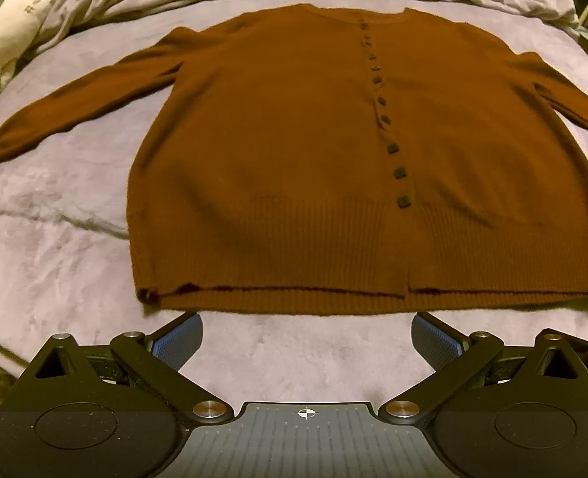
Query: For this image, is the camera closer to the surface at <78, 236> or not, when compared with the surface at <392, 16>?
Result: Yes
Query: I want to know how far the surface at <239, 25> is from the camera. Use cm. Roughly is fine. Leave out the unit.
Result: 44
Query: camera to the surface at <191, 39> distance pls
Use cm. Roughly is fine. Leave out the unit.
Result: 41
Query: Give me the range from the camera to the surface at <80, 179>. Use cm. Roughly is fine. Leave out the unit.
Result: 28
Query: Tell me the distance between the camera and the surface at <353, 104>. Use cm. Roughly is fine. Leave out the unit.
Result: 31
Query: How far does the camera sit from the surface at <492, 267> (cm)? Roughly is fine. Leave out the unit.
Result: 22
